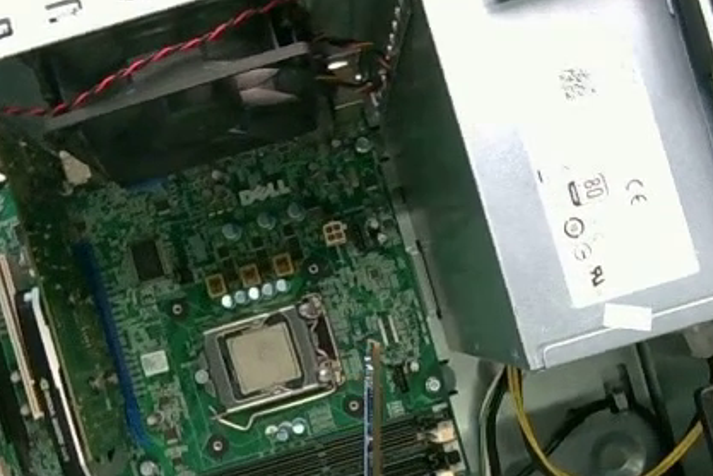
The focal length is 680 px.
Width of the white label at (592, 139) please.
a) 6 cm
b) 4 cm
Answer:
b
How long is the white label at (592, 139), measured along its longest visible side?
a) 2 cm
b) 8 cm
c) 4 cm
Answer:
b
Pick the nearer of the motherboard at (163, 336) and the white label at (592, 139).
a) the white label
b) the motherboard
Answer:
a
